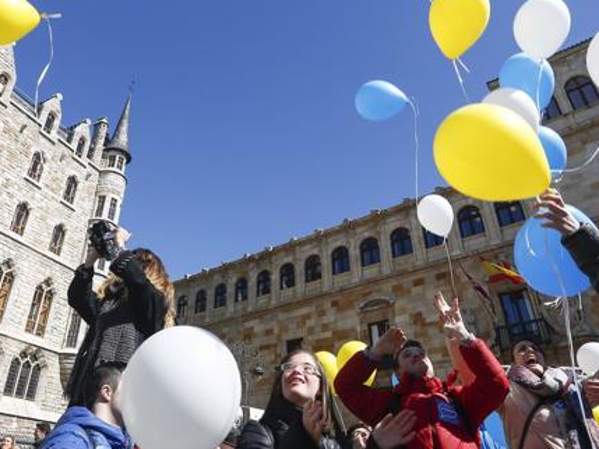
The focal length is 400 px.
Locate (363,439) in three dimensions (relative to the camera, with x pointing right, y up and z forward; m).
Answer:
(0.76, -2.49, 4.67)

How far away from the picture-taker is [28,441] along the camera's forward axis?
1462cm

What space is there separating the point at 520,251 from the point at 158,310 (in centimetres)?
312

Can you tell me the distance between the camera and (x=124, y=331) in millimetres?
2657

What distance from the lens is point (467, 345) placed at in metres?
2.42

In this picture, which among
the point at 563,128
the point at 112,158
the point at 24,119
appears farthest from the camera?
the point at 112,158

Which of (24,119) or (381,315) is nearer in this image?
(381,315)

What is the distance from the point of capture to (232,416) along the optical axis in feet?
5.64

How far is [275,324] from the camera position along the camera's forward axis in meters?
17.6

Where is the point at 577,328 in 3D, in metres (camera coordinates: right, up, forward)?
(7.52, -2.81, 10.39)

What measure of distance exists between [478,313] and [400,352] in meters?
11.3

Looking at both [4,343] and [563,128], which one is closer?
[563,128]

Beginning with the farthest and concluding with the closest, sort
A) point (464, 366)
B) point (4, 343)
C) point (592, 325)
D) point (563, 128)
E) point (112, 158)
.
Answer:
point (112, 158) > point (4, 343) > point (563, 128) > point (592, 325) > point (464, 366)

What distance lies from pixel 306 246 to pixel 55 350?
11.3m

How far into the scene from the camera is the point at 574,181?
12.3m

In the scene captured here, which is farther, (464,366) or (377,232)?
(377,232)

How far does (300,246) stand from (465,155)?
16.5 meters

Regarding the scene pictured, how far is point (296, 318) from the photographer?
17083 mm

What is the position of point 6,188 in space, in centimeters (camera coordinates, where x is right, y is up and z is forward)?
(-1202, 149, 1779)

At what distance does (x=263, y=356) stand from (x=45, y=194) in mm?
12329

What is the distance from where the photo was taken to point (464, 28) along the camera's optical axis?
12.2 feet

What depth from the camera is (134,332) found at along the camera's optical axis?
2.69 metres

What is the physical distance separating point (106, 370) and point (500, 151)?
245cm
